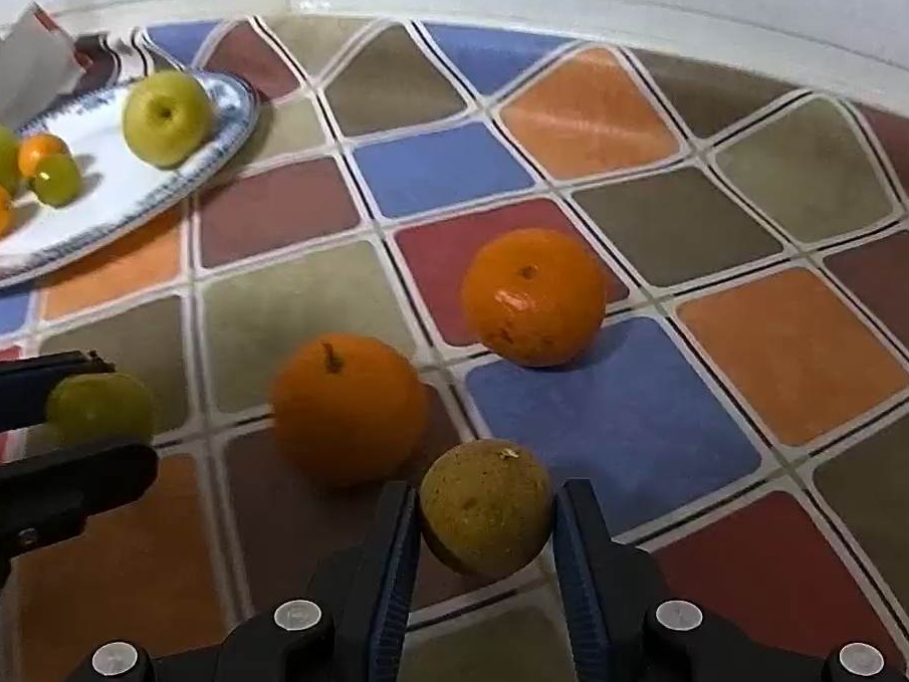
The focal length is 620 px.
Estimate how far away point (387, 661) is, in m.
0.078
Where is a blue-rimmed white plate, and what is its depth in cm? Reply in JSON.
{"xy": [123, 191], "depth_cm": 27.2}
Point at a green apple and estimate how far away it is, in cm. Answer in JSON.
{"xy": [167, 119], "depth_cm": 26.3}
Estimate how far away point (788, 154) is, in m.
0.256
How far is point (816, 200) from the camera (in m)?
0.254
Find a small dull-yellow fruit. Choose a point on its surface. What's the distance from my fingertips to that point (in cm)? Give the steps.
Where the fingertips would meet: pixel (492, 501), depth ~ 12.9 cm
Small dull-yellow fruit: pixel (485, 494), depth ~ 11.1 cm
Forward = object depth - fingertip depth = 11.1 - 12.9 = -1.8 cm
Right of the fingertips ~ -0.1 cm
Down from the fingertips ~ -0.6 cm
Total distance = sqrt(forward**2 + right**2 + down**2) = sqrt((-1.8)**2 + (-0.1)**2 + (-0.6)**2) = 1.9 cm
